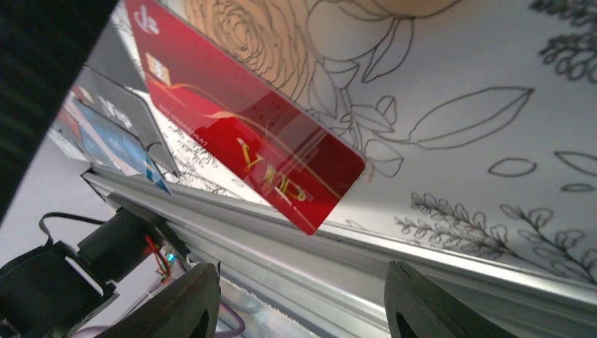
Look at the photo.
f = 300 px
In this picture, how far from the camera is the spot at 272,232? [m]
about 0.157m

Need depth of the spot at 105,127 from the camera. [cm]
about 20.6cm

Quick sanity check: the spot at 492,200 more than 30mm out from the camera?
yes

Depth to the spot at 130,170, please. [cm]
about 25.1cm

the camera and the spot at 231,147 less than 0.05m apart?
no

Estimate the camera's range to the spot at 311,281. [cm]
about 13.6cm

